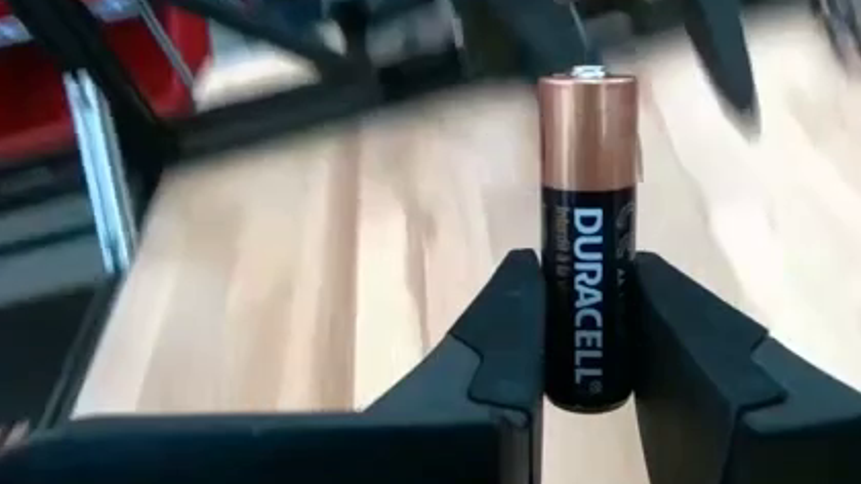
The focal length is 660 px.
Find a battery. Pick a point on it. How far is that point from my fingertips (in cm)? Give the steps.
Where the fingertips would meet: at (588, 274), depth: about 10.9 cm
Battery: at (587, 97), depth: about 8.9 cm
Forward = object depth - fingertip depth = 8.9 - 10.9 = -2.0 cm
Right of the fingertips: about -0.2 cm
Down from the fingertips: about -2.7 cm
Straight-line distance = sqrt(forward^2 + right^2 + down^2) = sqrt((-2.0)^2 + (-0.2)^2 + (-2.7)^2) = 3.4 cm
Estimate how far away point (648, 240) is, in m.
0.426
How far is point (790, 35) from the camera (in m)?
0.564
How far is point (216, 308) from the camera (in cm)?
45.5
